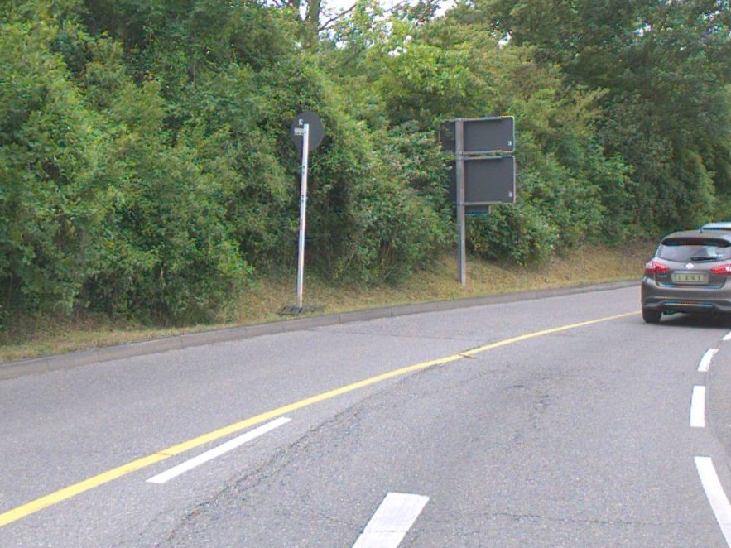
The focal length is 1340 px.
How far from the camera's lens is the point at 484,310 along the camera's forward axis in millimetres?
24089

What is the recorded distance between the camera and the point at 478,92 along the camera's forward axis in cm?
3466

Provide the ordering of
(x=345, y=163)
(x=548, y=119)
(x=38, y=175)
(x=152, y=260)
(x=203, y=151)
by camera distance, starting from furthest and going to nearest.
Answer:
1. (x=548, y=119)
2. (x=345, y=163)
3. (x=203, y=151)
4. (x=152, y=260)
5. (x=38, y=175)

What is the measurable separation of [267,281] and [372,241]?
327 centimetres

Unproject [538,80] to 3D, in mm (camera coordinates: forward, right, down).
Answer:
(39480, 5115, -5449)

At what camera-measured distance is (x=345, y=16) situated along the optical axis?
32681mm

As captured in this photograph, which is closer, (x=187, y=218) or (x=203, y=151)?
(x=187, y=218)

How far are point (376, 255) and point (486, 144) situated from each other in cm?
450

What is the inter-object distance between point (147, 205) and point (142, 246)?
0.53 m

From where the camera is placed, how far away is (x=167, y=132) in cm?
1915

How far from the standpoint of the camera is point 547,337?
62.3 ft

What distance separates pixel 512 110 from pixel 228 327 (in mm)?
18244

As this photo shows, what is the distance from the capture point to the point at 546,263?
115ft

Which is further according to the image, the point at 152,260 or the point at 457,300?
the point at 457,300

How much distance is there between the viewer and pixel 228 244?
18928mm

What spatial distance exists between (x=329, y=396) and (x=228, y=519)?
4.86m

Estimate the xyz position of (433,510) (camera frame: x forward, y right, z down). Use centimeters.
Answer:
(751, 38, 125)

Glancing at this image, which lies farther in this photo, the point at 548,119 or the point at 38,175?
the point at 548,119

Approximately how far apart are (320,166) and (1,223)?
33.4ft

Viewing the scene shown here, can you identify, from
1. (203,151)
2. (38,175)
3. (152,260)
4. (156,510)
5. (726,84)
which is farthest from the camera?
(726,84)

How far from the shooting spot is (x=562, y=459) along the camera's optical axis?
366 inches

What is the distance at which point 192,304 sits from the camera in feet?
61.8

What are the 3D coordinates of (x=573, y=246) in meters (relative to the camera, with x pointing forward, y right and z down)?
(38.02, 5.88, -0.74)
